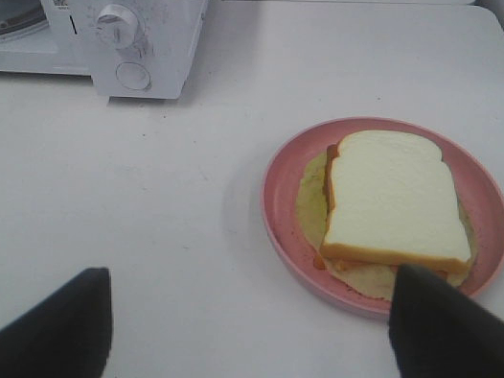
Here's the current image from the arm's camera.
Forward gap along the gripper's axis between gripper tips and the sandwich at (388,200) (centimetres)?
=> approximately 25.9 cm
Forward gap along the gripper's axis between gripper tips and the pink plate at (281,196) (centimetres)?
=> approximately 30.9 cm
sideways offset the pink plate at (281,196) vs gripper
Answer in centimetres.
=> right: 3.4 cm
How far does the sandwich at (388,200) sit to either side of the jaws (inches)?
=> right: 4.6 in
